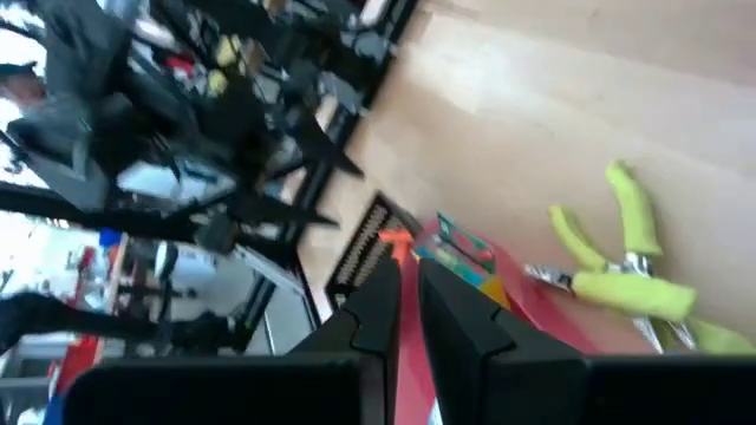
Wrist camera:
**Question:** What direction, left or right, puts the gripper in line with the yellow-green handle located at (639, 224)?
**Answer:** It's right for the yellow-green handle located at (639, 224).

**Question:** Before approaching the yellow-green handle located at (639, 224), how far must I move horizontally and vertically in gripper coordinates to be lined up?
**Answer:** It's 15.9 cm to the right and 3.9 cm down in the gripper's frame.

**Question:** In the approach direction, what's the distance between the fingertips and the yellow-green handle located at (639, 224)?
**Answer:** 13.1 cm or so.

